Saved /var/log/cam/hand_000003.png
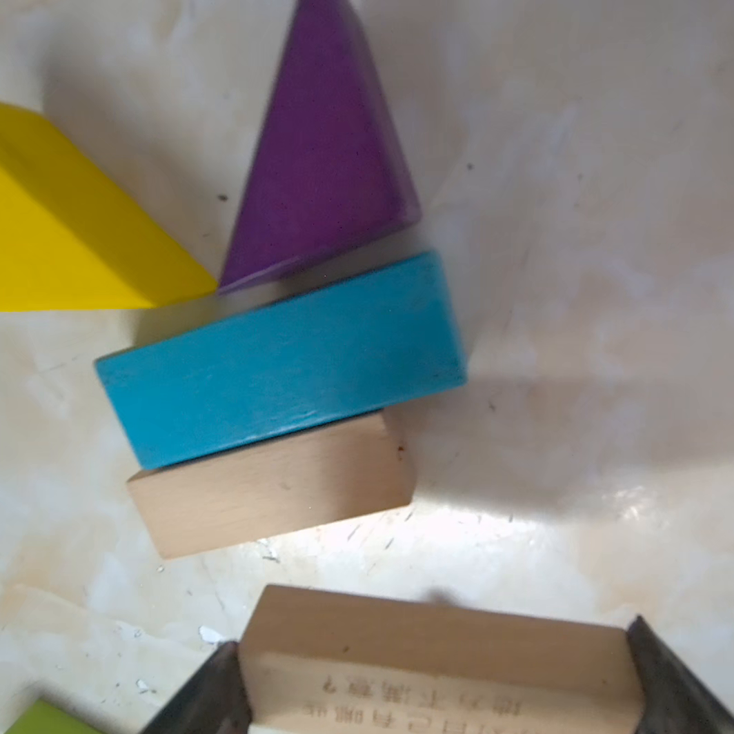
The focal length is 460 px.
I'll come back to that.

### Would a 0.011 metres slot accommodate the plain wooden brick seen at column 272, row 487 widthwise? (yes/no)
No.

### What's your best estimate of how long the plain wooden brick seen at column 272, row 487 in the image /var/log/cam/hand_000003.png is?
Approx. 0.077 metres.

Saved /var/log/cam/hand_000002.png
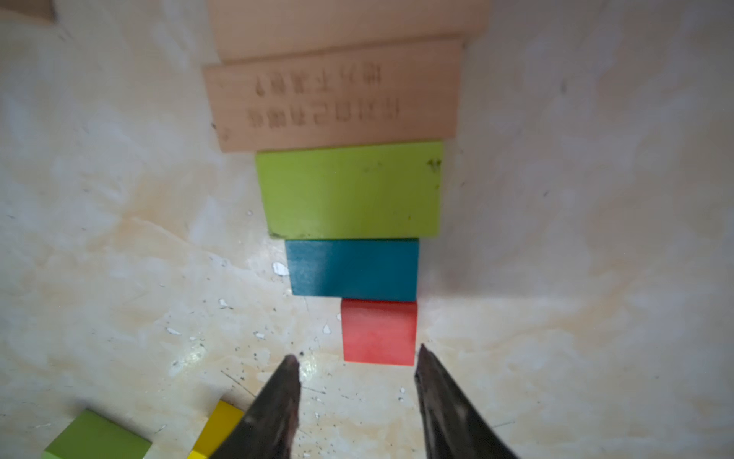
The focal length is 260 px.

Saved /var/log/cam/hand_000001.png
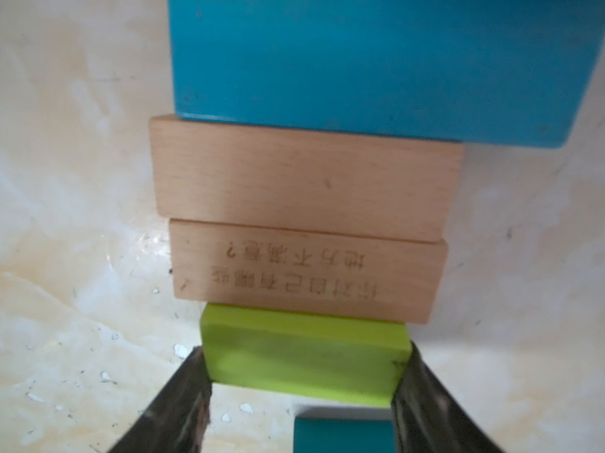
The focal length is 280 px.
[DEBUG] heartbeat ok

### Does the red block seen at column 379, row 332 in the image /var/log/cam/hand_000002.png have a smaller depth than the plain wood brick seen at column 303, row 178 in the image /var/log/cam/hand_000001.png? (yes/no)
No.

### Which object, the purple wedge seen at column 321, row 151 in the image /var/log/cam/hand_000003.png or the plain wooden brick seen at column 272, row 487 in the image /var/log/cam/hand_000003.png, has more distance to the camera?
The plain wooden brick.

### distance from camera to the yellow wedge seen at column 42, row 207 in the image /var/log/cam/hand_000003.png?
Approx. 0.093 metres.

